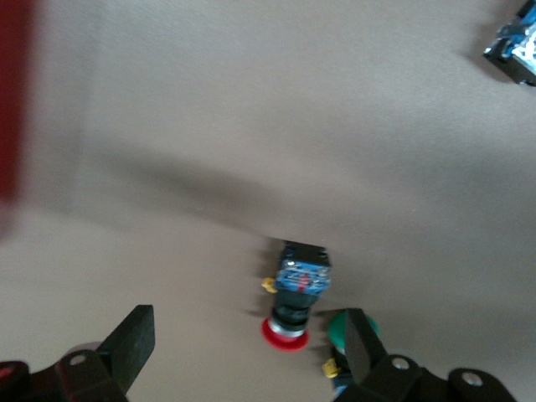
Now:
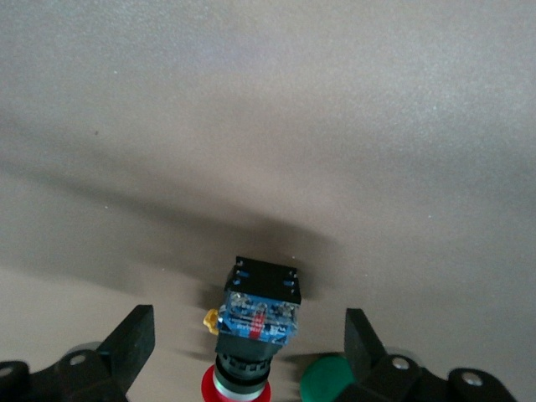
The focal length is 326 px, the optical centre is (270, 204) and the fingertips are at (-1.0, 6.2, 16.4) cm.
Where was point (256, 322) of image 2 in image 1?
[302, 280]
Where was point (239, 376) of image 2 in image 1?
[289, 319]
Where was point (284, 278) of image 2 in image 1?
[318, 253]
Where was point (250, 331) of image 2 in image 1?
[298, 287]
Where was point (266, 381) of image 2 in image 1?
[305, 326]
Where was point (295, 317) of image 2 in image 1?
[328, 277]
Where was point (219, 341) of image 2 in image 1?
[276, 295]
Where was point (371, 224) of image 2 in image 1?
[373, 211]
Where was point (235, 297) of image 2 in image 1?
[289, 264]
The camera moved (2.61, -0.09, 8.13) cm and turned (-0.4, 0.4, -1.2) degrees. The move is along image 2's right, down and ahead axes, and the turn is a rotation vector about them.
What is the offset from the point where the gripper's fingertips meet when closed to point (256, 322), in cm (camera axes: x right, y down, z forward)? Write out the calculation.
In image 1: (302, 280)
Lens distortion: small
Without the rotation = (302, 280) rotated by (0.4, -0.4, 1.2) degrees = (298, 278)
Shift in y = 278 − 322 = -44 px
Pixels from centre = 278 − 204 = 74 px
Depth = (focal length × move down − pixels from centre × move ahead) ÷ shift = (326 × (-0.09) − 74 × 8.13) ÷ (-44) = (-29.34 − 601.62) ÷ (-44) = -630.96 ÷ (-44) = 14.3 cm
Right of the camera = (x − centre x) × depth ÷ focal length = (256 − 270) × 14.3 ÷ 326 = -0.6 cm
Down from the camera = (y − centre y) × depth ÷ focal length = (322 − 204) × 14.3 ÷ 326 = 5.2 cm
Offset = (right, down, depth) − fingertips = (-0.6, 5.2, 14.3) − (-1.0, 6.2, 16.4) = (0.4, -1.0, -2.1) cm
Between the fingers? maybe
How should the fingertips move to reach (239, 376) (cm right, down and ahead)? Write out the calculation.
In image 1: (289, 319)
Lens distortion: small
Without the rotation = (289, 319) rotated by (0.4, -0.4, 1.2) degrees = (284, 317)
Shift in y = 317 − 376 = -59 px
Pixels from centre = 317 − 204 = 113 px
Depth = (focal length × move down − pixels from centre × move ahead) ÷ shift = (326 × (-0.09) − 113 × 8.13) ÷ (-59) = (-29.34 − 918.69) ÷ (-59) = -948.03 ÷ (-59) = 16.1 cm
Right of the camera = (x − centre x) × depth ÷ focal length = (239 − 270) × 16.1 ÷ 326 = -1.5 cm
Down from the camera = (y − centre y) × depth ÷ focal length = (376 − 204) × 16.1 ÷ 326 = 8.5 cm
Offset = (right, down, depth) − fingertips = (-1.5, 8.5, 16.1) − (-1.0, 6.2, 16.4) = (-0.5, 2.3, -0.3) cm
Between the fingers? no
